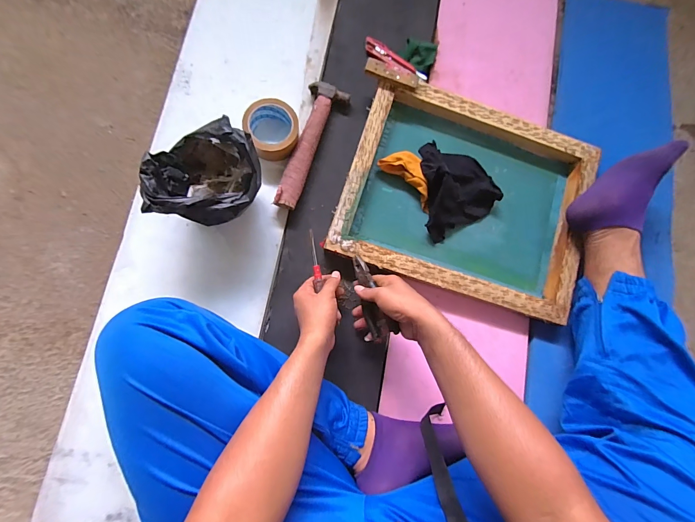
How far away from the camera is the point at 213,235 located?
600 millimetres

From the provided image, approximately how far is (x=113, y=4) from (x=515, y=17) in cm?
80.9

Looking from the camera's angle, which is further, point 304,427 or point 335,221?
point 335,221

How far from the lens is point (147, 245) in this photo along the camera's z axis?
579 millimetres

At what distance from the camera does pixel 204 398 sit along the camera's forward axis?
0.414 metres

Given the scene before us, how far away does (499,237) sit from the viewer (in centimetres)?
65.3

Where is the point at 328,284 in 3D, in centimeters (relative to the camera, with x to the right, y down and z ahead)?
(-3.2, 3.8, 53.5)

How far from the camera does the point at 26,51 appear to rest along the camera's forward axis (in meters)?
0.603

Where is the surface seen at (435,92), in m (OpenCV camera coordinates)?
(0.173, -0.330, 0.644)

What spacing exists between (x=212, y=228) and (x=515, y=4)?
0.785 m

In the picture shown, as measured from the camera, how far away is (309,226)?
62.3 centimetres

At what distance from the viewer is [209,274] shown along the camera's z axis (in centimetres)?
59.5

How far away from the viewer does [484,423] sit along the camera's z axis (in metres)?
0.373

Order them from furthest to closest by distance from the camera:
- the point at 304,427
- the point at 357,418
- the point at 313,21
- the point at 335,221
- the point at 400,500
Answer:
the point at 313,21, the point at 335,221, the point at 357,418, the point at 400,500, the point at 304,427

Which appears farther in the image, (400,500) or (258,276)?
(258,276)

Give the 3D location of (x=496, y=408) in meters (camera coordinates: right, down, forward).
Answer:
(0.168, 0.166, 0.370)

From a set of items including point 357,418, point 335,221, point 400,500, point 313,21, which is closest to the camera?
point 400,500

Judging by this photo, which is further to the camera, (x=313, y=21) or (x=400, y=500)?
(x=313, y=21)

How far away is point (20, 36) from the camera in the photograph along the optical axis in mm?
603

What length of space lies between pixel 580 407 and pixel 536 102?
596 mm

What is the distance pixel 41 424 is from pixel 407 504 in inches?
23.64

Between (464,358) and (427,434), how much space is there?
0.200 metres

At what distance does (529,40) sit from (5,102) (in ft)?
3.345
